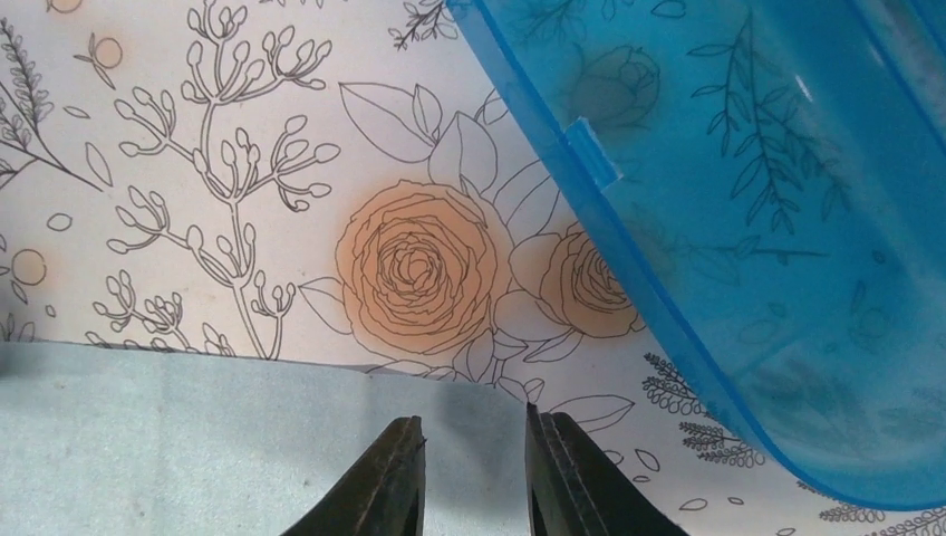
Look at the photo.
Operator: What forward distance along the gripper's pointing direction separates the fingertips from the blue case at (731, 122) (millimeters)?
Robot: 33 millimeters
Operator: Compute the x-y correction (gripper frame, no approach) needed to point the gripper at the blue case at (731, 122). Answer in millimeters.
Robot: Right by 51 millimeters / up by 57 millimeters
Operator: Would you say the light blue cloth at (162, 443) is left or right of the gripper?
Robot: Left
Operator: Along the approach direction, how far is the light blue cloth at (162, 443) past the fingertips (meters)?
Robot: 0.012 meters
